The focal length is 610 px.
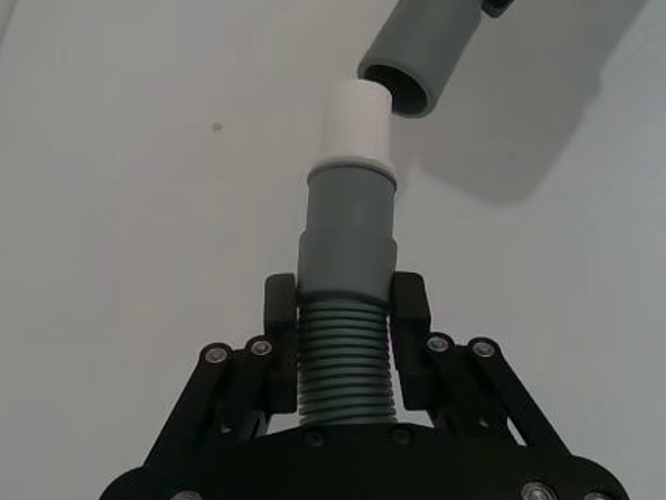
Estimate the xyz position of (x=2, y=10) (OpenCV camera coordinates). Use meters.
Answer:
(-0.190, -0.138, 0.340)

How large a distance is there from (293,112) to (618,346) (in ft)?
0.535

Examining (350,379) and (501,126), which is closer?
(350,379)

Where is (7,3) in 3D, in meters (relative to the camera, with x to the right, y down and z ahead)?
(-0.189, -0.142, 0.343)

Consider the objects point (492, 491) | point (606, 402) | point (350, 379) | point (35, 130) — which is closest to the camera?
point (492, 491)

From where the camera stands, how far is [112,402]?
9.13 inches

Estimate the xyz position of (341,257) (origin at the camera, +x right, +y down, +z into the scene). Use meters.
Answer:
(0.002, 0.002, 0.159)

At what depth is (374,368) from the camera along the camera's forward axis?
15.1 cm

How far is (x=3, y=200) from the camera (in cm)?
27.9

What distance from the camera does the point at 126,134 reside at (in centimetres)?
28.5

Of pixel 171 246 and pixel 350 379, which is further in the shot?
pixel 171 246

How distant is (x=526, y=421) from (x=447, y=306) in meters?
0.104

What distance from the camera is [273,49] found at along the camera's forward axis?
29.3 centimetres

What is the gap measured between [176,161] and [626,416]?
0.205m

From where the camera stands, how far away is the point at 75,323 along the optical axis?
24.8cm

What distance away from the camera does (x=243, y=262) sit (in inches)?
9.83

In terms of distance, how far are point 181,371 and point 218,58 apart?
0.503 ft

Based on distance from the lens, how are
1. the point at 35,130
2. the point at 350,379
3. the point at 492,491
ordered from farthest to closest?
the point at 35,130 > the point at 350,379 > the point at 492,491

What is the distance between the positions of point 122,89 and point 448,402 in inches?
9.24

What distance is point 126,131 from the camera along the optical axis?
28.5cm

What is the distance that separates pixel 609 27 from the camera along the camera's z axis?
0.887 feet

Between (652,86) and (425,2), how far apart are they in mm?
133

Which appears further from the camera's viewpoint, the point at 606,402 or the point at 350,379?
the point at 606,402
